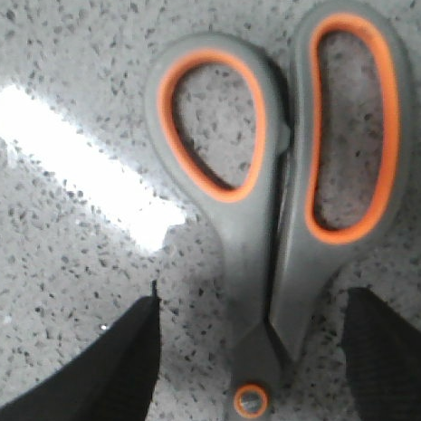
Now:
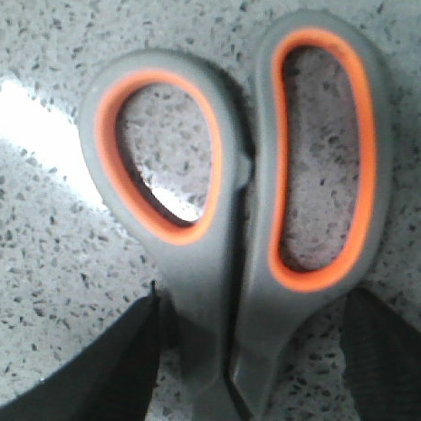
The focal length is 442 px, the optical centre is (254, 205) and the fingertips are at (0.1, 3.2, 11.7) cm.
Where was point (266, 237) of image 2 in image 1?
[303, 197]
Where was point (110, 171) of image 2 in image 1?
[170, 138]
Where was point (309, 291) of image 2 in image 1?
[339, 244]
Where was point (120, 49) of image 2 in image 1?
[187, 31]
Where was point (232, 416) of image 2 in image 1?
[272, 359]
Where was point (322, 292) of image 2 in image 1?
[351, 245]
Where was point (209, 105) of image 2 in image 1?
[256, 80]
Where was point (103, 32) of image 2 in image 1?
[174, 15]
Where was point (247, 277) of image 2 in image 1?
[286, 231]
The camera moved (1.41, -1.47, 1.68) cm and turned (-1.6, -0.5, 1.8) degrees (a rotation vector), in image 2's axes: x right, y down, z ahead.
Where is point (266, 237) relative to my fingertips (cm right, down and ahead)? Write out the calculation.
Same point in image 1: (303, 197)
Lens distortion: small
Without the rotation = (303, 197) rotated by (1.6, 0.5, -1.8) degrees = (306, 183)
Parallax in y = 183 - 237 = -54 px
Pixels from centre = 183 - 205 = -22 px
Depth = (focal length × move down - pixels from centre × move ahead) / parallax = (442 × (-1.47) - (-22) × 1.68) / (-54) = (-649.74 - (-36.96)) / (-54) = -612.78 / (-54) = 11.3 cm
Right of the camera = (x - centre x) × depth / focal length = (266 - 254) × 11.3 / 442 = 0.3 cm
Down from the camera = (y - centre y) × depth / focal length = (237 - 205) × 11.3 / 442 = 0.8 cm
Offset = (right, down, depth) - fingertips = (0.3, 0.8, 11.3) - (0.1, 3.2, 11.7) = (0.2, -2.4, -0.4) cm
Is that point where the fingertips would close? no
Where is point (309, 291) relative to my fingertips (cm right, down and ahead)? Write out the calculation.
Same point in image 1: (339, 244)
Lens distortion: small
Without the rotation = (339, 244) rotated by (1.6, 0.5, -1.8) degrees = (344, 229)
Parallax in y = 229 - 291 = -62 px
Pixels from centre = 229 - 205 = 24 px
Depth = (focal length × move down - pixels from centre × move ahead) / parallax = (442 × (-1.47) - 24 × 1.68) / (-62) = (-649.74 - 40.32) / (-62) = -690.06 / (-62) = 11.1 cm
Right of the camera = (x - centre x) × depth / focal length = (309 - 254) × 11.1 / 442 = 1.4 cm
Down from the camera = (y - centre y) × depth / focal length = (291 - 205) × 11.1 / 442 = 2.2 cm
Offset = (right, down, depth) - fingertips = (1.4, 2.2, 11.1) - (0.1, 3.2, 11.7) = (1.3, -1.0, -0.6) cm
Is that point where the fingertips would close? maybe
